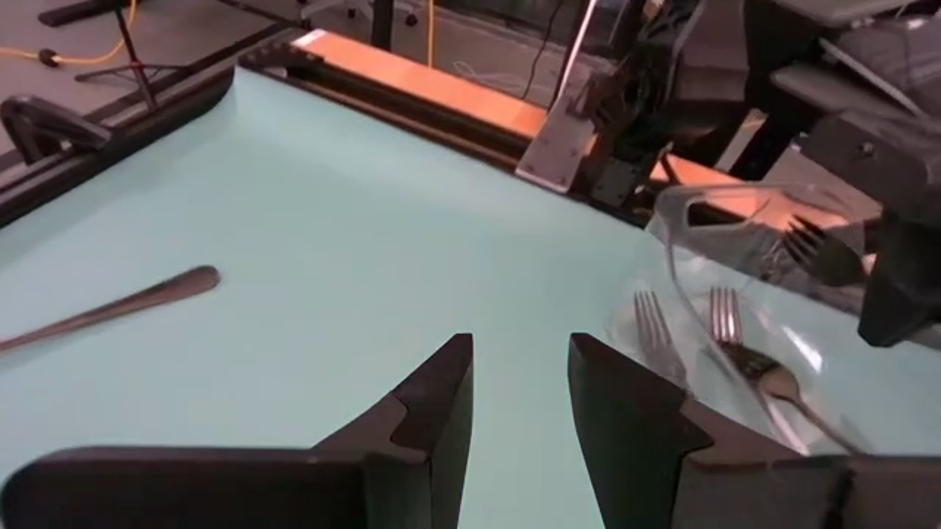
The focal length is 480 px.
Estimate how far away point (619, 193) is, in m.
0.41
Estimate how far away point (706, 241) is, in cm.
36.1
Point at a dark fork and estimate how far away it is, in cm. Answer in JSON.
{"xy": [821, 254], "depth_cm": 36.6}
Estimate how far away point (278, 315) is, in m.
0.30
